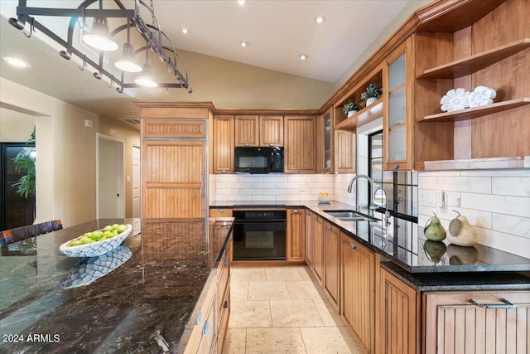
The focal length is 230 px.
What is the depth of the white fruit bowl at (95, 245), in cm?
111.2
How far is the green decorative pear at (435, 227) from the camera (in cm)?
143.8
